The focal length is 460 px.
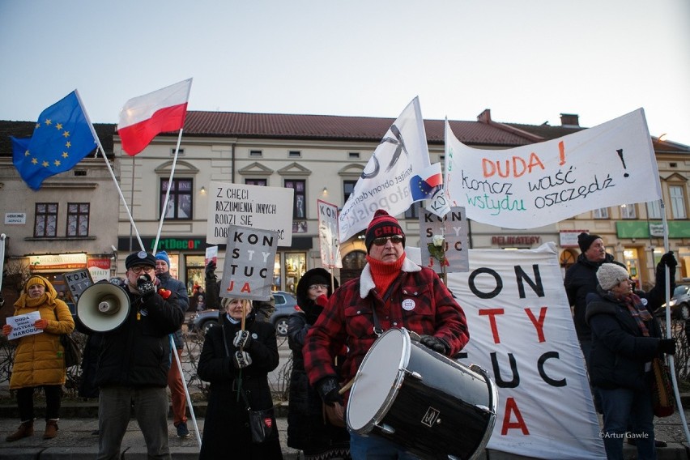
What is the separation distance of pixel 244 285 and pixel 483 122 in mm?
31788

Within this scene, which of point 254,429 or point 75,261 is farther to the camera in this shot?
point 75,261

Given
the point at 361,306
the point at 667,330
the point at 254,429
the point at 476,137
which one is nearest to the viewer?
the point at 361,306

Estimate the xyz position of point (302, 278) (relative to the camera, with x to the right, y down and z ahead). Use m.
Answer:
(-0.39, 0.45, 4.21)

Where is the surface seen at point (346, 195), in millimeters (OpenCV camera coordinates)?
(67, -1905, 25188)

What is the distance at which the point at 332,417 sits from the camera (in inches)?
115

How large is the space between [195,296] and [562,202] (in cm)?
2009

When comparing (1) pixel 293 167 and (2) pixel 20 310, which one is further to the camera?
(1) pixel 293 167

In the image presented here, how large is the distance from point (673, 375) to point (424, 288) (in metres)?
2.82

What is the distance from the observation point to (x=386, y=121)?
3048cm

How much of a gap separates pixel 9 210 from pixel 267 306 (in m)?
24.2

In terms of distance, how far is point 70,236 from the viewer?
895 inches

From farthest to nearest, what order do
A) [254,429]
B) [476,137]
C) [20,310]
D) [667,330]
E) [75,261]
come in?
[476,137] → [75,261] → [20,310] → [667,330] → [254,429]

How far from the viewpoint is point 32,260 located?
2242 centimetres

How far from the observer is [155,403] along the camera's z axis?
3.79 metres

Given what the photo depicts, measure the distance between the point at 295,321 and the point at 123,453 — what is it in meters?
2.49

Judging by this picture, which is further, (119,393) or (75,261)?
(75,261)

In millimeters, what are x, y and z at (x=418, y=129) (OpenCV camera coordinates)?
(835, -1149, 5184)

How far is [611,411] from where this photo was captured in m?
3.74

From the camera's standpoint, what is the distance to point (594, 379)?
3838mm

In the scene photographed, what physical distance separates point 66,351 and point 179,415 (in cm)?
164

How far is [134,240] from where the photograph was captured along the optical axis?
22.2 meters

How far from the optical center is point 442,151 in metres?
26.0
